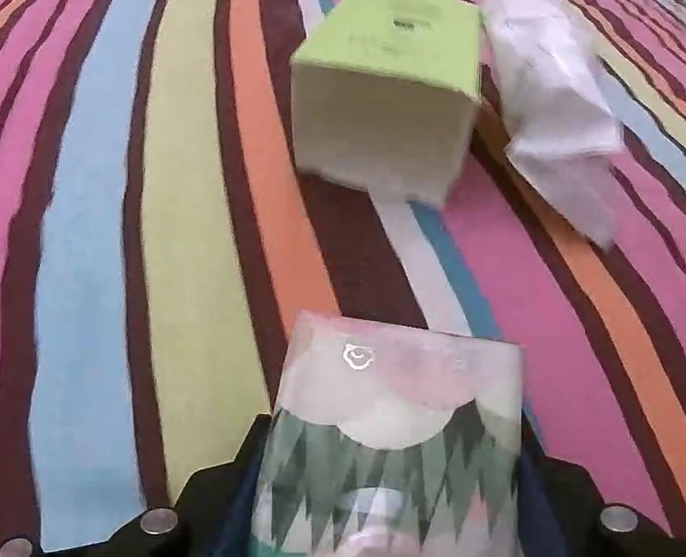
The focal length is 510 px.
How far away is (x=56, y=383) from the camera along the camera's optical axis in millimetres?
122

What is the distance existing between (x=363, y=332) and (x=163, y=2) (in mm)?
266

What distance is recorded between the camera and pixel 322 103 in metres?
0.151

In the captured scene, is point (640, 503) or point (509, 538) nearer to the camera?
point (509, 538)

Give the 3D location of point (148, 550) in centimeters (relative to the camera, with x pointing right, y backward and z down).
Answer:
(-3.1, -6.5, 4.1)

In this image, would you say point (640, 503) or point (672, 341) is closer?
point (640, 503)

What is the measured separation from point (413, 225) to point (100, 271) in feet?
0.337

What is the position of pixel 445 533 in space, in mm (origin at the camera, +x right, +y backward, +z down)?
(18, -80, 45)

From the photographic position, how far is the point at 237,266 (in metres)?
0.151

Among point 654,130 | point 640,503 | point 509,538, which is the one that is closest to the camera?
point 509,538

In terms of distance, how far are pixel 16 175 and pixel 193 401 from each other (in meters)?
0.125

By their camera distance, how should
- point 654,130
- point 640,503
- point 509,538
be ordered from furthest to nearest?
point 654,130, point 640,503, point 509,538

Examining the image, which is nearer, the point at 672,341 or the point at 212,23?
the point at 672,341

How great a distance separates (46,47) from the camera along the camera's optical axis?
22.8cm

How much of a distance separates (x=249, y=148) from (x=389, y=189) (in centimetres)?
5.5

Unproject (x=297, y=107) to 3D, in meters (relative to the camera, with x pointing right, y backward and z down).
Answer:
(-0.015, -0.154, -0.055)

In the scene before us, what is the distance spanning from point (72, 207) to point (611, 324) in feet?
0.621

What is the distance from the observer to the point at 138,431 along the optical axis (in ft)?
0.384

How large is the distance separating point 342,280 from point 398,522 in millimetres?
83

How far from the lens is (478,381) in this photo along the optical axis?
0.319ft

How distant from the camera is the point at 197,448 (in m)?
0.116

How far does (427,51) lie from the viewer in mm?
149

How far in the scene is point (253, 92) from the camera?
0.206 meters
